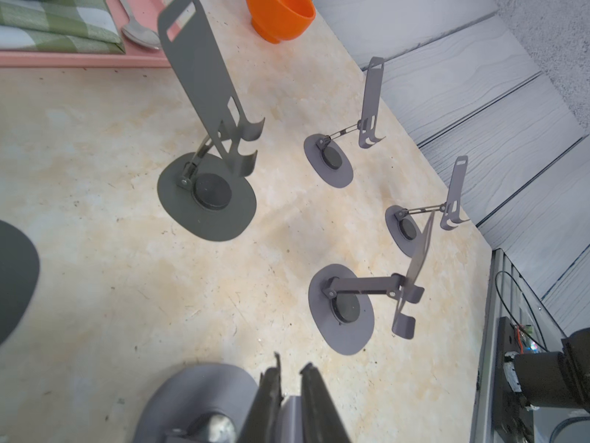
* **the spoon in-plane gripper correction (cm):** left: 13.8 / up: 14.2
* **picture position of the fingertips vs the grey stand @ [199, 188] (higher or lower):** lower
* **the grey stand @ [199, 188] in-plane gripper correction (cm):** left: 7.4 / up: 2.5
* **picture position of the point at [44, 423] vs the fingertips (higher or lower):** lower
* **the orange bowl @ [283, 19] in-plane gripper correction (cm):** left: 0.3 / up: 18.2
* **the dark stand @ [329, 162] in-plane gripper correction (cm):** right: 6.1 / up: 1.8
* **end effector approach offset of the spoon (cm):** 22.6
